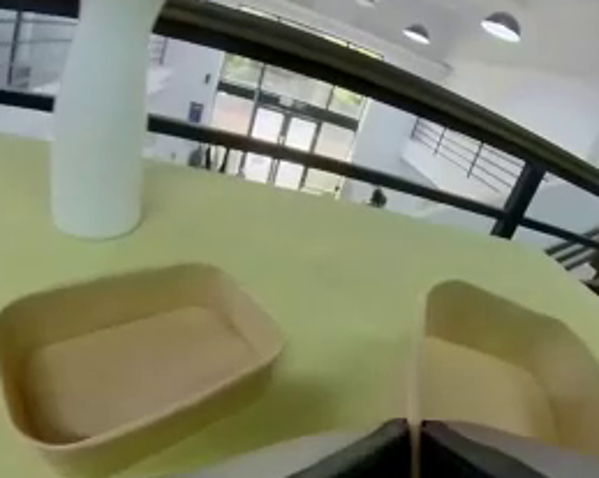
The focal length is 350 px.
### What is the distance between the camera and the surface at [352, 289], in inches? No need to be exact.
16in or so.

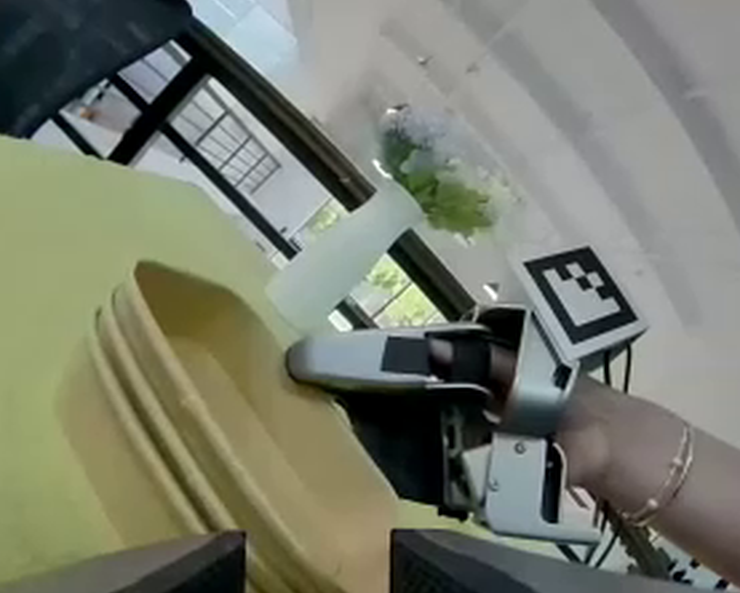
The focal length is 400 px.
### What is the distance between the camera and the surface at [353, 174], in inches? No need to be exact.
35in or so.

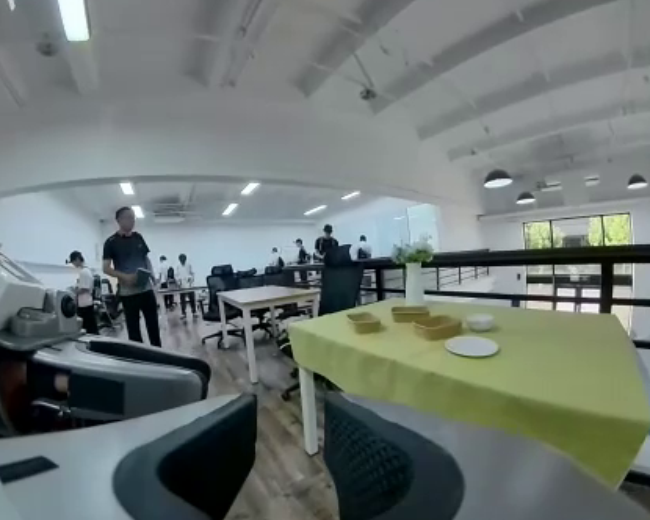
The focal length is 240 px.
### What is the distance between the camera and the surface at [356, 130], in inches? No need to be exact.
157in or so.

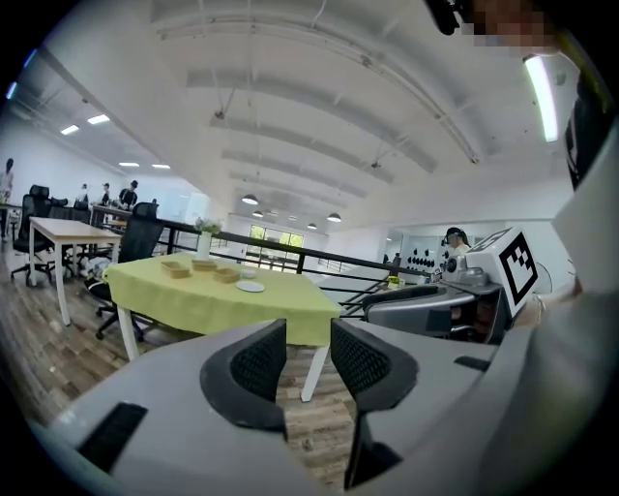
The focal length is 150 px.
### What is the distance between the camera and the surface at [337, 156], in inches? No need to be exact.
149in or so.

